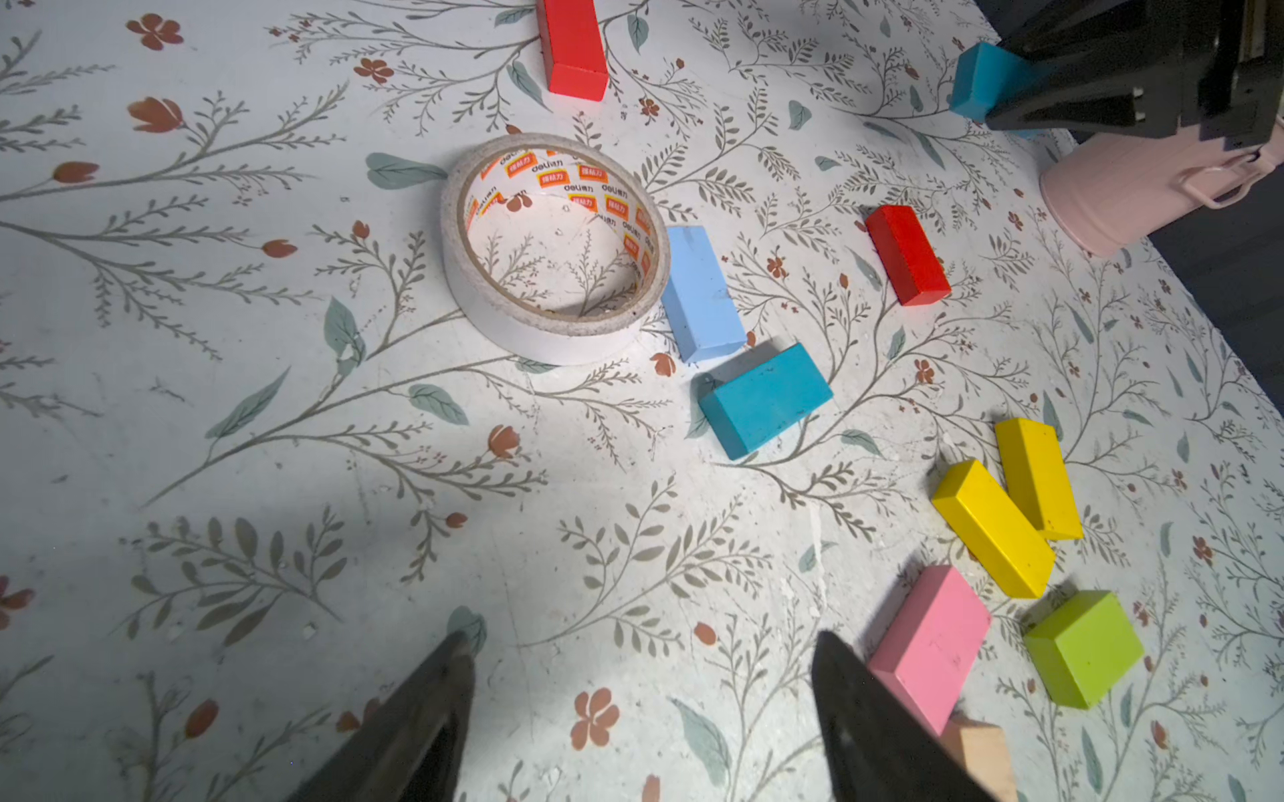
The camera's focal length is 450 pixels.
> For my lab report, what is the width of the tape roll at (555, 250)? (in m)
0.090 meters
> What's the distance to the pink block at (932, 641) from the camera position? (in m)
0.187 meters
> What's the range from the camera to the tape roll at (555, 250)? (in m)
0.206 meters
